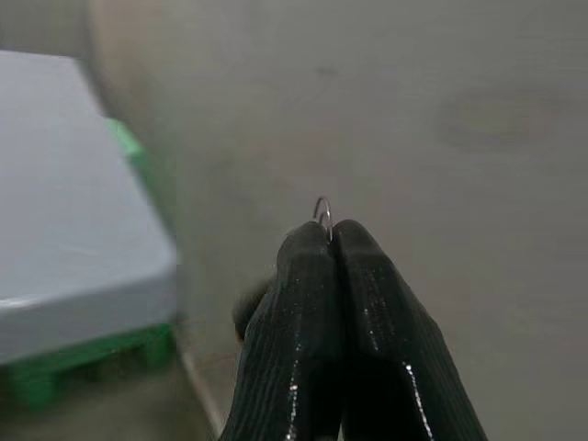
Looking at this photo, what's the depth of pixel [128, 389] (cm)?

88.6 centimetres

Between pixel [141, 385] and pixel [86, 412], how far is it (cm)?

12.2 centimetres

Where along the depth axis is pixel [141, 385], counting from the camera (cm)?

89.7 centimetres

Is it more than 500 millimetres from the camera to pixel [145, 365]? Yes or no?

yes

